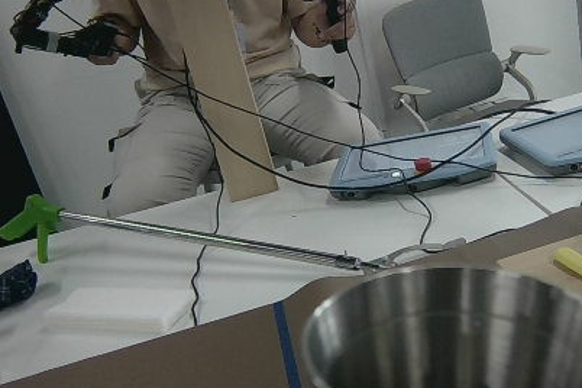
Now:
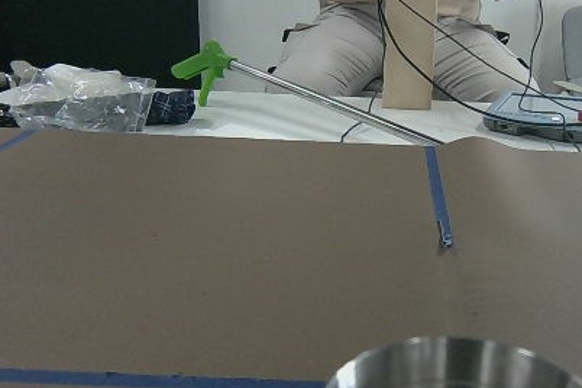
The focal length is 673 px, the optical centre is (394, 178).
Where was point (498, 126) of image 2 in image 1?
[346, 195]
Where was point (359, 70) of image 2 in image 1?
[199, 157]
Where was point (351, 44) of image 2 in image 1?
[181, 134]
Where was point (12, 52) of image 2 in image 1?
out of view
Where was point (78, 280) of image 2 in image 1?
out of view
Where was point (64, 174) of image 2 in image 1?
out of view
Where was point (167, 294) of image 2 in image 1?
out of view
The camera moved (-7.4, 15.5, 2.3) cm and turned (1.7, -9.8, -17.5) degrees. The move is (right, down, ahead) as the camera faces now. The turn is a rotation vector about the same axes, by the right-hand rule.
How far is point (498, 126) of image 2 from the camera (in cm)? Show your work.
In image 1: (346, 195)
Lens distortion: small
With the camera's turn undone = (346, 195) rotated by (-1.7, 9.8, 17.5) degrees = (454, 217)
Parallax in y = 217 − 126 = 91 px
Pixels from centre = 217 − 178 = 39 px
Depth = (focal length × move down − pixels from centre × move ahead) / parallax = (673 × 15.5 − 39 × 2.3) / 91 = (10431.5 − 89.7) / 91 = 10341.8 / 91 = 113.6 cm
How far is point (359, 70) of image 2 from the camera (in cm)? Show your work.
In image 1: (199, 157)
Lens distortion: small
With the camera's turn undone = (199, 157) rotated by (-1.7, 9.8, 17.5) degrees = (329, 138)
Parallax in y = 138 − 70 = 68 px
Pixels from centre = 138 − 178 = -40 px
Depth = (focal length × move down − pixels from centre × move ahead) / parallax = (673 × 15.5 − (-40) × 2.3) / 68 = (10431.5 − (-92)) / 68 = 10523.5 / 68 = 154.8 cm
